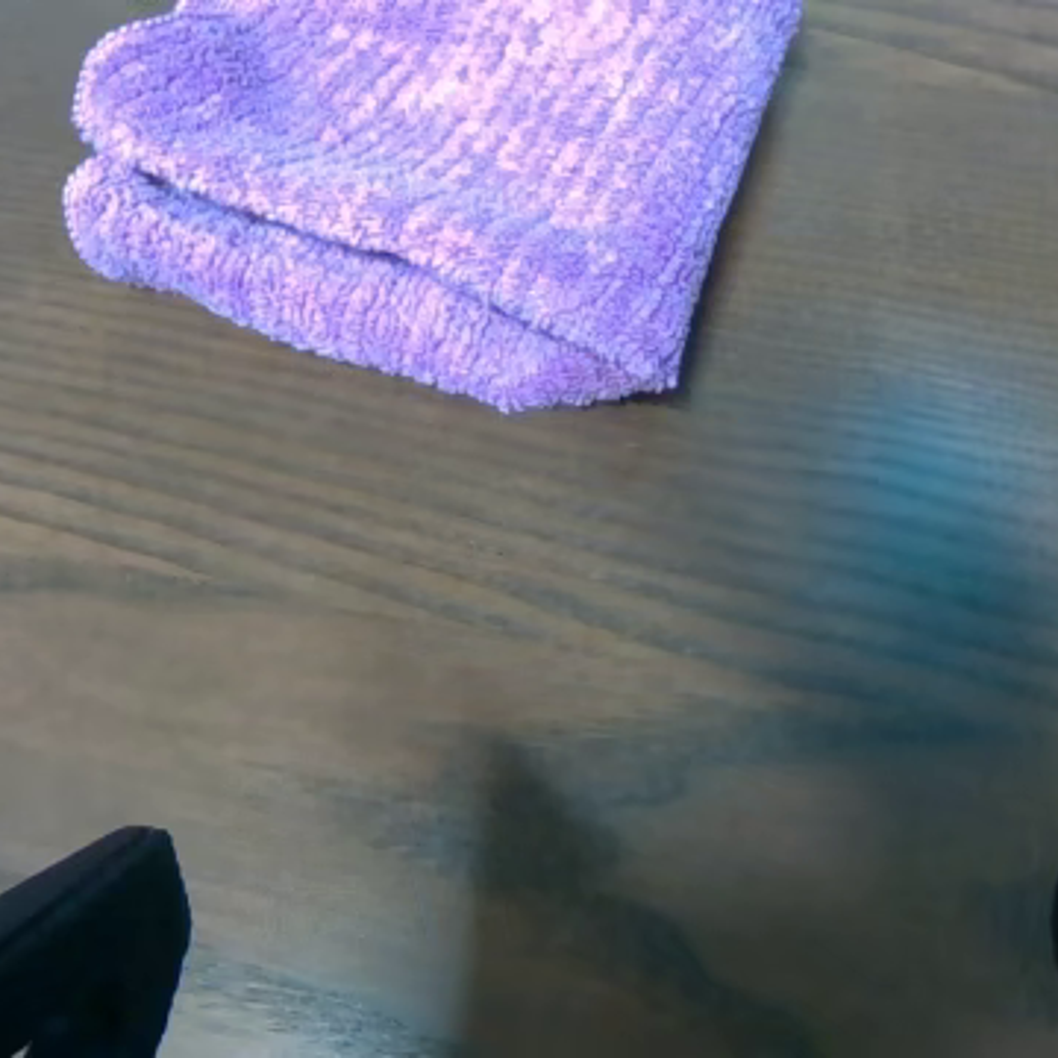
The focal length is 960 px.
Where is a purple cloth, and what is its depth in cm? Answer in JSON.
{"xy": [424, 177], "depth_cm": 21.3}
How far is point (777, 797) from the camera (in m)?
0.174
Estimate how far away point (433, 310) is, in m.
0.207
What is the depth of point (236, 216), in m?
0.214
